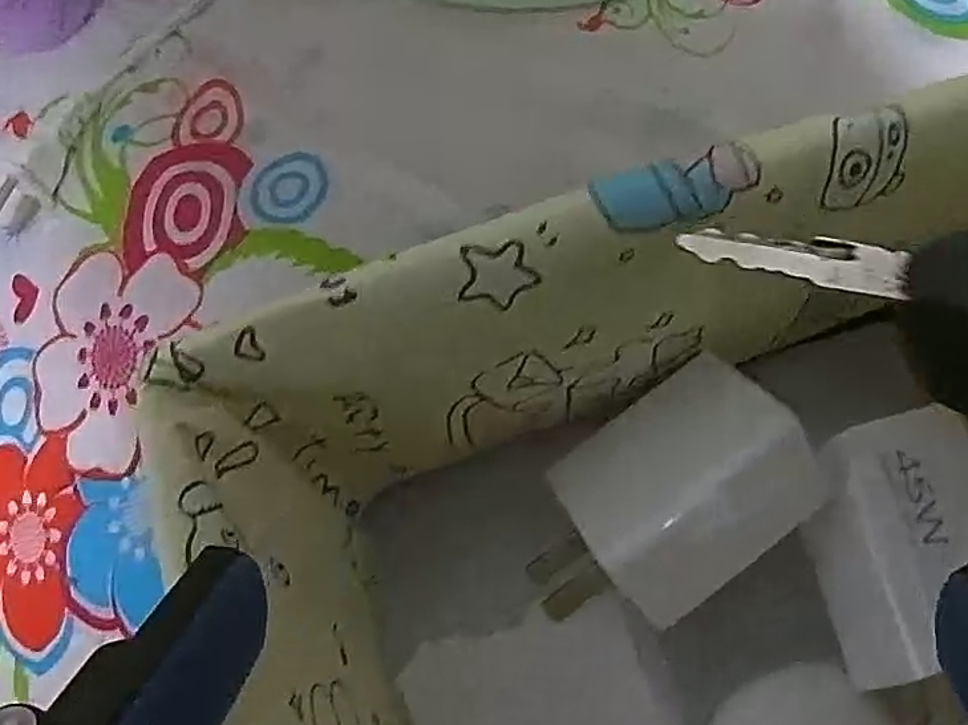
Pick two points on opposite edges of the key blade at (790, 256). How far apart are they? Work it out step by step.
Physical size ≈ 3.7 cm
Endpoints: (678, 235), (905, 278)
Size in the image = √((905 - 678)² + (278 - 235)²) = 231 px
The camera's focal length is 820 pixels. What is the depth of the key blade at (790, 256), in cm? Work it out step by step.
Distance from the camera = focal length × physical size / size in the image = 820 × 3.7 / 231 = 13.1 cm
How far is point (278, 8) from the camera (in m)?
0.272
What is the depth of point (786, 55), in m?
0.257
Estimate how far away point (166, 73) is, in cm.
26.3
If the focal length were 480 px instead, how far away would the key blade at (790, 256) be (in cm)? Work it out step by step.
Distance from the camera = focal length × physical size / size in the image = 480 × 3.7 / 231 = 7.7 cm
